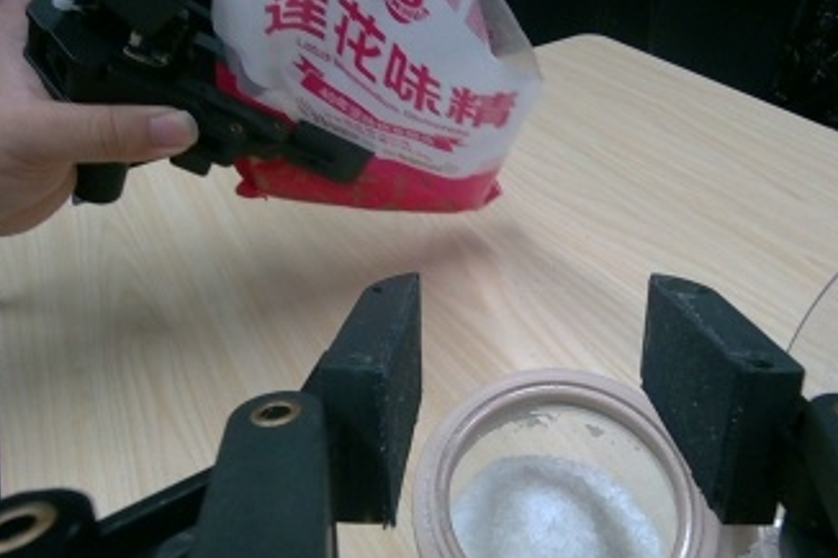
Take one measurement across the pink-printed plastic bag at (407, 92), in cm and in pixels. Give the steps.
True span ≈ 13.8 cm
Opposite edges: (235, 92), (535, 92)
Apparent span = 535 - 235 = 300 px
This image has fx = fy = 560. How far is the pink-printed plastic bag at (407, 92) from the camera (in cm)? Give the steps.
Distance from the camera = focal length · true span / apparent span = 560 · 13.8 / 300 = 25.8 cm
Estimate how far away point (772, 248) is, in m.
0.359
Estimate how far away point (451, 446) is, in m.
0.157
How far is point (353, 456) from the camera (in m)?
0.073
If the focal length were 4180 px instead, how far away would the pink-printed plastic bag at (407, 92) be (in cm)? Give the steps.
Distance from the camera = focal length · true span / apparent span = 4180 · 13.8 / 300 = 192.3 cm
